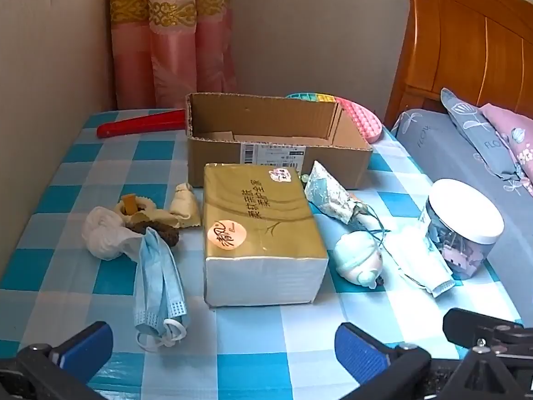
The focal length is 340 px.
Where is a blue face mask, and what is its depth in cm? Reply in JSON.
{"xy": [160, 309], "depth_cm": 23.6}
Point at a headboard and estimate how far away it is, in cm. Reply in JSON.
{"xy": [473, 39], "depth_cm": 84.8}
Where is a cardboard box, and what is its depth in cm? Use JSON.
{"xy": [229, 127], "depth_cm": 48.7}
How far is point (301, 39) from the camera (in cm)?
105.5
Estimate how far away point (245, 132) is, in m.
0.494
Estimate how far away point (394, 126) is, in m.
1.119
